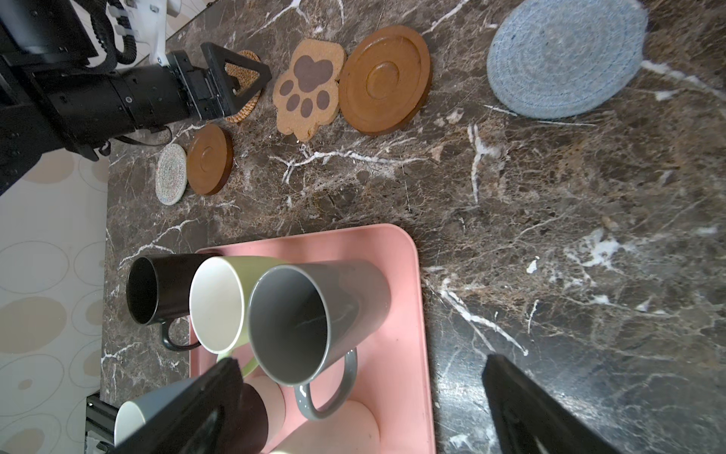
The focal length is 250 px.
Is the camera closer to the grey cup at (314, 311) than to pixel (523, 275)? No.
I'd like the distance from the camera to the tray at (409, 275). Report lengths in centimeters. 25.8 centimeters.
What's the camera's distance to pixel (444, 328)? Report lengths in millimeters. 243 millimeters.
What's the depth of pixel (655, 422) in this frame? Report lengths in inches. 6.9 inches.
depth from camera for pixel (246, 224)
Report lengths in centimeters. 38.0 centimeters.
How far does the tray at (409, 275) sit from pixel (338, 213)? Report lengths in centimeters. 10.9 centimeters.
